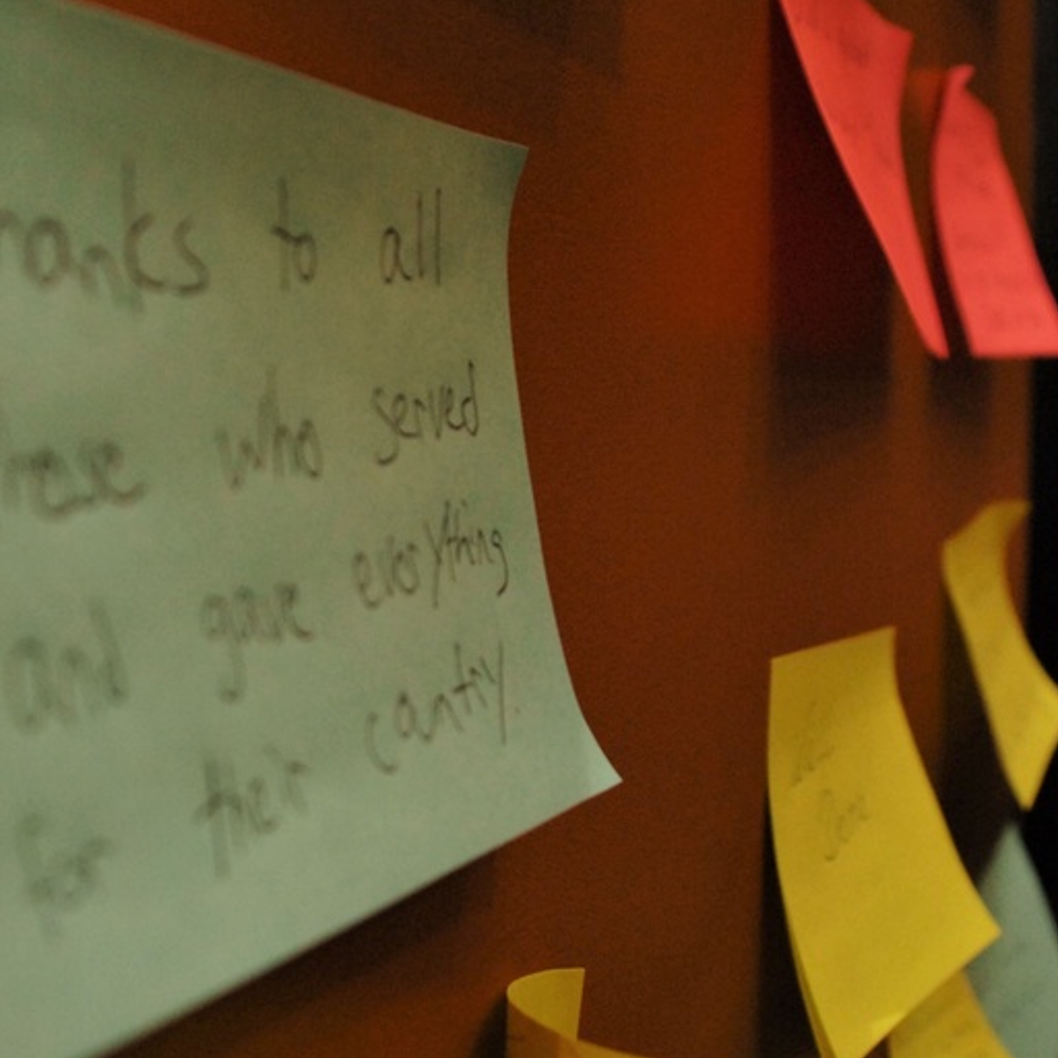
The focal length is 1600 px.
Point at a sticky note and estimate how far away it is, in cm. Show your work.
Location: (162, 501)
Endpoints: (71, 5), (244, 980)
Size in pixels = √((244 - 71)² + (980 - 5)²) = 990 px
Real size ≈ 8.8 cm
Depth = focal length · real size / size in pixels = 1600 · 8.8 / 990 = 14.2 cm
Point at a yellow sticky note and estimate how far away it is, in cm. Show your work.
Location: (860, 848)
Endpoints: (831, 645), (889, 1030)
Size in pixels = √((889 - 831)² + (1030 - 645)²) = 389 px
Real size ≈ 6.4 cm
Depth = focal length · real size / size in pixels = 1600 · 6.4 / 389 = 26.3 cm
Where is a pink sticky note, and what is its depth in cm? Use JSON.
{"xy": [856, 104], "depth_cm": 26.1}
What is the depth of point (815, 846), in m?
0.258
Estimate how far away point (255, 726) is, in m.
0.149
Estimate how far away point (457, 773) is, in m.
0.171
